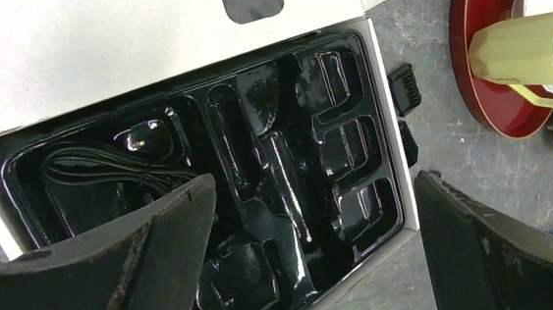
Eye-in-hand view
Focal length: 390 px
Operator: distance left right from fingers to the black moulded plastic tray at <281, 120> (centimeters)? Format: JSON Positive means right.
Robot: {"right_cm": -2.7}
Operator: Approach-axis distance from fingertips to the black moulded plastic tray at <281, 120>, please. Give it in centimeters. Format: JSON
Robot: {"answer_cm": 11.7}
